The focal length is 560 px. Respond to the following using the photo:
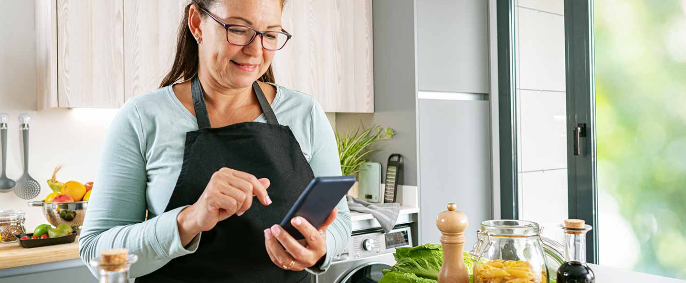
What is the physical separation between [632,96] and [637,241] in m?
0.66

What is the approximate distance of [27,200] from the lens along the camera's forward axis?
92.4 inches

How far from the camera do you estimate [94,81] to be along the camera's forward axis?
2.24 meters

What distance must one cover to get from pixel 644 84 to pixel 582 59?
319 mm

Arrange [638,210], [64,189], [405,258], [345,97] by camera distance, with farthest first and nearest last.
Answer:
[345,97] → [638,210] → [64,189] → [405,258]

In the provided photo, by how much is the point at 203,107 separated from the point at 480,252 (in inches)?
26.3

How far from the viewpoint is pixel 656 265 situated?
2515mm

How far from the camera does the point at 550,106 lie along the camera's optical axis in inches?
117

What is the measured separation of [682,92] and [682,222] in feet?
1.83

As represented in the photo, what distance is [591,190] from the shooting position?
2715mm

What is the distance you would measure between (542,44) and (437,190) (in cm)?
95

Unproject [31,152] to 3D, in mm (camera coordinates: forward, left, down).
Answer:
(2359, 1340, 48)

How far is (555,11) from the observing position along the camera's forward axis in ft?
9.49

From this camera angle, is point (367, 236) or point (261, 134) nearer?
point (261, 134)

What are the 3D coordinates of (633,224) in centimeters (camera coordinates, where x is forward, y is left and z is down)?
(258, -132, 38)

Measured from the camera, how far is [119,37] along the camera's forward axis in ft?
7.55

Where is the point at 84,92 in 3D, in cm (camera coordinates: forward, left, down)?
(223, 105, -20)

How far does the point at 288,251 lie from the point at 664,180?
2112mm

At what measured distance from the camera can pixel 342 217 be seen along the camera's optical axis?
1.32 m

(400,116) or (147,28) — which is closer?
(147,28)

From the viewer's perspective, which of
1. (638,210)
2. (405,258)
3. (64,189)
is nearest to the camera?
(405,258)

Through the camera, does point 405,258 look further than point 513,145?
No

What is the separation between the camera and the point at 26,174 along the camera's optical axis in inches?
91.7
